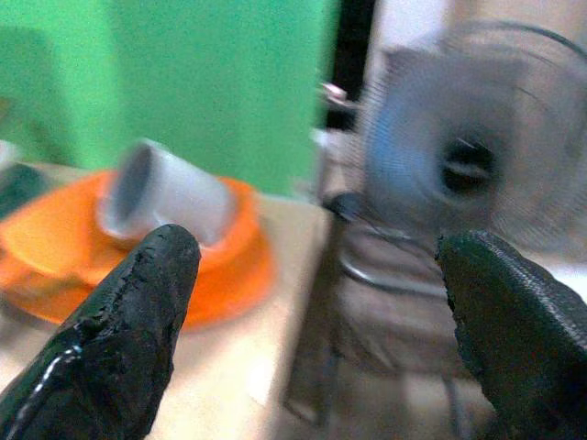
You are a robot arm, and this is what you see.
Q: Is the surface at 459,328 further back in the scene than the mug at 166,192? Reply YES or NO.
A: NO.
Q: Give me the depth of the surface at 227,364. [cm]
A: Roughly 25.2 cm.
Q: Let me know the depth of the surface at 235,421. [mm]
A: Roughly 213 mm.
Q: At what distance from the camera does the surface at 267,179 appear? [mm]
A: Roughly 465 mm.
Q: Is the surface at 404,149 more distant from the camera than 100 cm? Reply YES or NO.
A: NO.
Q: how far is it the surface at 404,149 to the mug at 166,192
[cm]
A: Roughly 48.8 cm.
